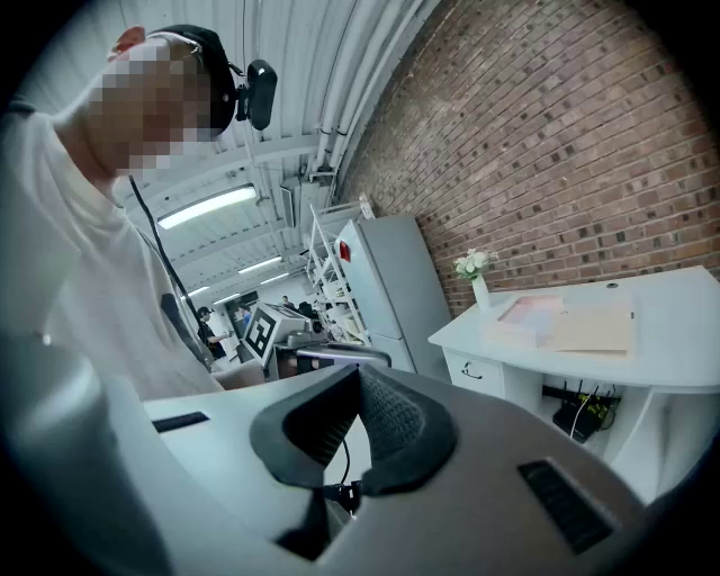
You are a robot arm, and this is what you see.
Query: What's the additional depth of the spot at x=279, y=254 compared with the spot at x=348, y=237, in m? Tell me briefly.
Result: 2.96 m behind.
Query: does the spot at x=298, y=260 sit closer to the lens than the spot at x=316, y=146 does
Result: No
Query: Tell me which of the spot at x=233, y=213 and the spot at x=443, y=305 is more distant from the lens. Tell me briefly.
Result: Probably the spot at x=233, y=213.
